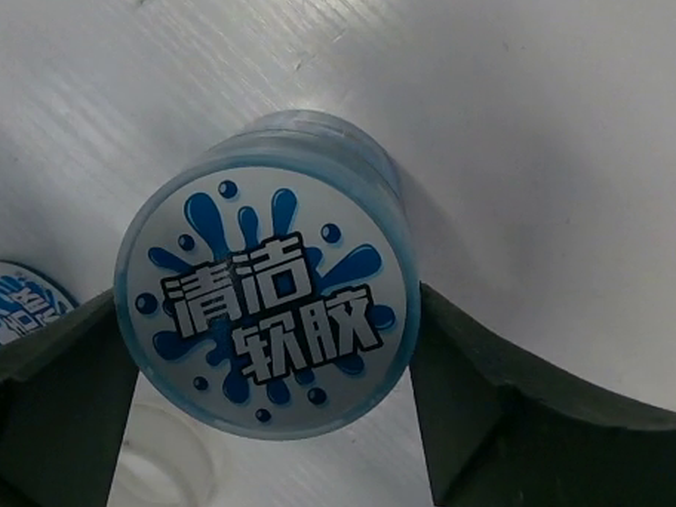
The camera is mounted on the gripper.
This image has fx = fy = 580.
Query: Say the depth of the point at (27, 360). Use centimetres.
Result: 8.9 centimetres
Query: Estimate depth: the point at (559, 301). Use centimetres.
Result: 18.6 centimetres
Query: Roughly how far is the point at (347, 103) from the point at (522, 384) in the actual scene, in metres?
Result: 0.107 metres
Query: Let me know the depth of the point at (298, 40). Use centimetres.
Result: 16.4 centimetres
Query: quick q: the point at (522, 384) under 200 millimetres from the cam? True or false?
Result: true
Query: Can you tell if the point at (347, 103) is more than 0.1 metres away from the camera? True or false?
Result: true
